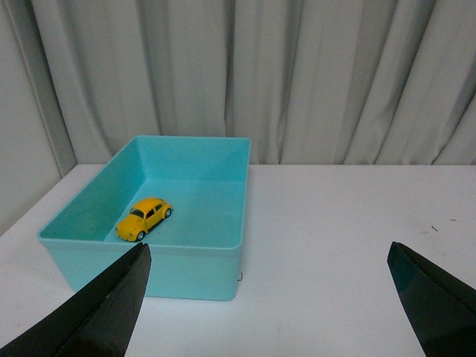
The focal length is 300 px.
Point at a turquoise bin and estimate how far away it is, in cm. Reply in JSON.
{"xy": [198, 174], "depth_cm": 61.9}
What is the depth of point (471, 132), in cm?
64.1
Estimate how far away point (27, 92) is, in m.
0.534
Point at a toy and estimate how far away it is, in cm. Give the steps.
Position in the image: (149, 211)
Opposite edges: (120, 237), (164, 200)
Size in the image = √((164 − 120)² + (237 − 200)²) = 57 px
Actual size ≈ 8.9 cm
Depth = focal length × actual size / size in the image = 300 × 8.9 / 57 = 46.8 cm
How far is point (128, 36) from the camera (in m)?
0.526
